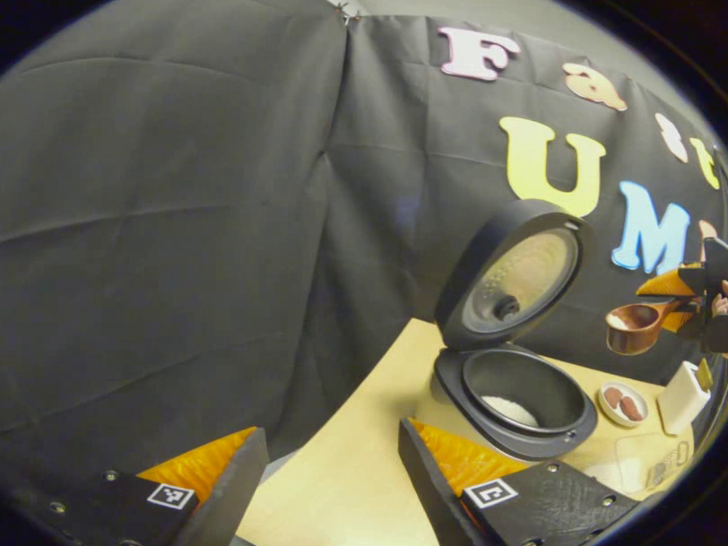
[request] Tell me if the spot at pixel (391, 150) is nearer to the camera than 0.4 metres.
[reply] no
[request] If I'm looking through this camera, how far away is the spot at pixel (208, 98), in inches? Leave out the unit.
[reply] 18.6
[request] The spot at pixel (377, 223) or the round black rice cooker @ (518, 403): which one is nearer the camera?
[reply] round black rice cooker @ (518, 403)
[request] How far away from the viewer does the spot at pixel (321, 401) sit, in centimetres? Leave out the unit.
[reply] 105.8
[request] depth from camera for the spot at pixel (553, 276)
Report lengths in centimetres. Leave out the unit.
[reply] 37.2
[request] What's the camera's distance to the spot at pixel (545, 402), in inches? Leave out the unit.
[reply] 14.4
